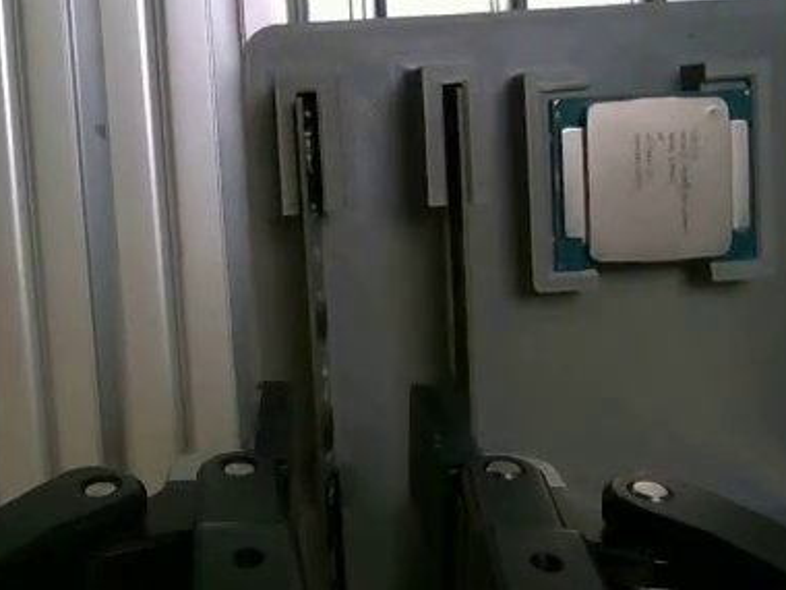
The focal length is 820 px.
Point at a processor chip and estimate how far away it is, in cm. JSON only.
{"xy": [656, 150], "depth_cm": 21.0}
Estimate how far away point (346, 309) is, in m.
0.227
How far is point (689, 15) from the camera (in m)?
0.224
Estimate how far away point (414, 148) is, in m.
0.226
